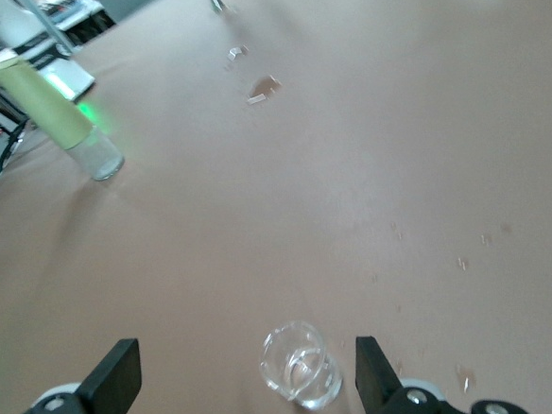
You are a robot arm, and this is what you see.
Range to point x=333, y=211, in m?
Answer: Its depth is about 0.413m.
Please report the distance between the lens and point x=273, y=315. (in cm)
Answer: Roughly 35.8cm.
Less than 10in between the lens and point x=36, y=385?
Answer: no
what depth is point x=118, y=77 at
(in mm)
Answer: 1093mm.
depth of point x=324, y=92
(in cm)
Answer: Estimated at 57.7cm.
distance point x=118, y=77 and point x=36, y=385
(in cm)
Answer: Around 91.6cm.
